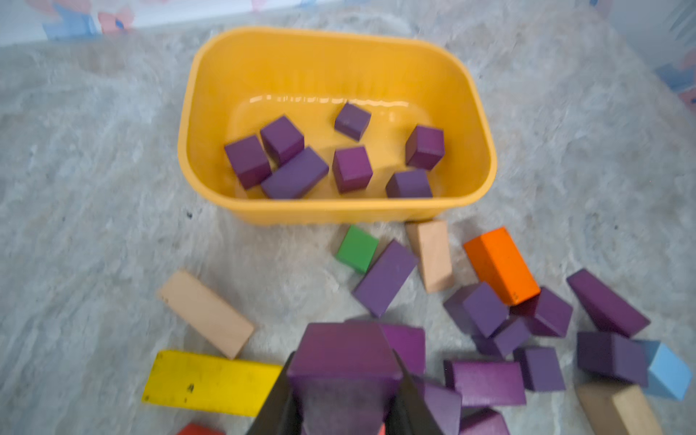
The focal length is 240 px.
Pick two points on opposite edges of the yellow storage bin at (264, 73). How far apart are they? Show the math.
Physical size ≈ 24.3 cm
Edges: (180, 126), (488, 126)
Size in pixels = 488 − 180 = 308 px
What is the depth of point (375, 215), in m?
0.205
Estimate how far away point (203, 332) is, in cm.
17.7
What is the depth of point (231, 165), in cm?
20.6
